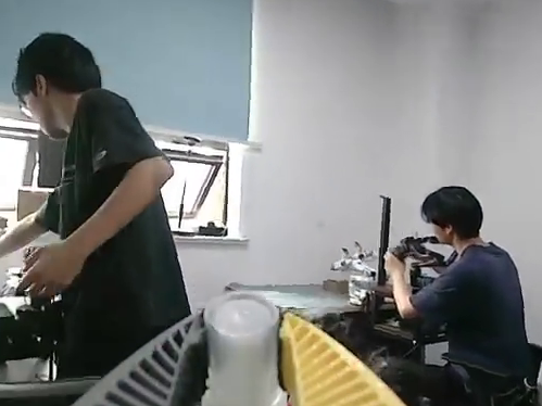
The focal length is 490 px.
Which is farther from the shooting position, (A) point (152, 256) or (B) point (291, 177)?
(B) point (291, 177)

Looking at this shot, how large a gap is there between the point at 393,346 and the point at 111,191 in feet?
5.335

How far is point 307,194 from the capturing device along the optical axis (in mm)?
2978

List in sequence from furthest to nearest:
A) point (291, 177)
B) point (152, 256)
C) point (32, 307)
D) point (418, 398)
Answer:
point (291, 177)
point (418, 398)
point (32, 307)
point (152, 256)

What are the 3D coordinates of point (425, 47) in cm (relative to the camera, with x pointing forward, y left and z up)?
(341.6, -104.7, 105.7)

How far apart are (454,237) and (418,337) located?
1.530 feet

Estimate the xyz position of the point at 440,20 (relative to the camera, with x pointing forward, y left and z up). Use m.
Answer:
(3.341, -1.121, 1.210)

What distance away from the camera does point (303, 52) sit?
3.000 m

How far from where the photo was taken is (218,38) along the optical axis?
8.672 ft

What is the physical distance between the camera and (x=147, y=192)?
96.8 centimetres

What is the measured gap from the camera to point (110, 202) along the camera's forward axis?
94.4cm

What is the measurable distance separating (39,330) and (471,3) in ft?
10.666

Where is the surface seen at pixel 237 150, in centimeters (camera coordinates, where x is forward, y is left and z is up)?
(271.4, 18.6, 29.1)

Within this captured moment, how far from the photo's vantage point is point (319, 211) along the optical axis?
3018 millimetres

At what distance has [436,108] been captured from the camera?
339.8 centimetres

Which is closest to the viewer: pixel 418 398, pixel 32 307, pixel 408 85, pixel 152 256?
pixel 152 256

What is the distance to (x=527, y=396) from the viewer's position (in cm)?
166.4

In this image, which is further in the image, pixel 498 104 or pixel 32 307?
pixel 498 104

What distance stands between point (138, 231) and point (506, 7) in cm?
300.2

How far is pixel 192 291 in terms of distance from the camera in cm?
250.5

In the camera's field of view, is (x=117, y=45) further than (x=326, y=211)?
No

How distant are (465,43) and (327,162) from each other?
1.243 metres

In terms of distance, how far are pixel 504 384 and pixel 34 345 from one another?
4.962 ft
